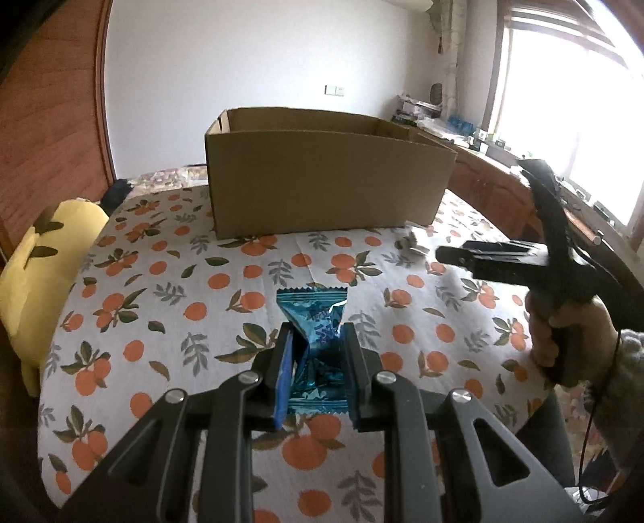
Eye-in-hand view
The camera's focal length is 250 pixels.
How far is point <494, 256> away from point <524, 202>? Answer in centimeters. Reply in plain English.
A straight line from point <494, 256> to point <524, 202> would be 133.8 cm long.
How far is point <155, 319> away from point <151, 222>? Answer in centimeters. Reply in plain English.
A straight line from point <155, 319> to point <151, 222> would be 17.8 cm long.
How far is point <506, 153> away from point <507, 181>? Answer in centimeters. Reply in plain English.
A straight line from point <506, 153> to point <507, 181> would be 48.2 cm long.
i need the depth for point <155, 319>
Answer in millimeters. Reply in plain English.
Point <155, 319> lies at roughly 178 mm from the camera.
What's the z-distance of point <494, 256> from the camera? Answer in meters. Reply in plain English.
The depth of point <494, 256> is 0.170 m.
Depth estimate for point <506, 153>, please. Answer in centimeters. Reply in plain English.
Point <506, 153> is at a depth of 128.3 cm.
